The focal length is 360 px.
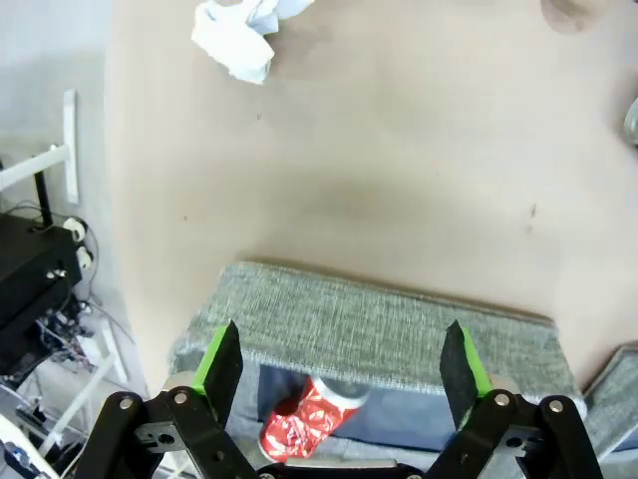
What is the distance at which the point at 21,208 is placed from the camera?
4.282 feet

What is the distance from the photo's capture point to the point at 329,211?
239mm

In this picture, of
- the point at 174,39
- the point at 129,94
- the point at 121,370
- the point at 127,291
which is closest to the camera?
the point at 174,39

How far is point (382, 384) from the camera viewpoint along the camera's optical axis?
0.601 feet

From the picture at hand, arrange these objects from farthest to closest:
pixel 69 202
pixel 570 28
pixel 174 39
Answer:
pixel 69 202 → pixel 174 39 → pixel 570 28

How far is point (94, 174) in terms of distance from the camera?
1.253 metres

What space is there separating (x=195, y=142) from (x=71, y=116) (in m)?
1.375

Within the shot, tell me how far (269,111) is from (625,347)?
373 millimetres

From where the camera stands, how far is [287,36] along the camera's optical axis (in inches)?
7.60

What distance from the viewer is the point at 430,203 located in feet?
0.741

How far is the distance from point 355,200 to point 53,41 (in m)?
1.598

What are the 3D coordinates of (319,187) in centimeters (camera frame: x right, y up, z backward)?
(-0.3, 3.7, -23.2)

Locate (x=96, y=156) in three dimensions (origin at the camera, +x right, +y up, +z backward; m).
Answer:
(-0.904, 0.352, -1.215)

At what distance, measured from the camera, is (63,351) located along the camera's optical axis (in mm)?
1848

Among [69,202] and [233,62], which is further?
[69,202]

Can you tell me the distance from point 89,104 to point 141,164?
126.5 cm

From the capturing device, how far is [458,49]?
0.181 m

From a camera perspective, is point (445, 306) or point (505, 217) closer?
point (505, 217)

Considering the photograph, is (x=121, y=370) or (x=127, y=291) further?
(x=121, y=370)

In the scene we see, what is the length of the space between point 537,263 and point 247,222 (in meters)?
0.211

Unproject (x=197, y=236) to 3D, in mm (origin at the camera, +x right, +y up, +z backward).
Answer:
(-95, 7, -262)

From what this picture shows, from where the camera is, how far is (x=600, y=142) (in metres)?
0.185

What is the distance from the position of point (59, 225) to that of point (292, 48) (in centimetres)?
161.3
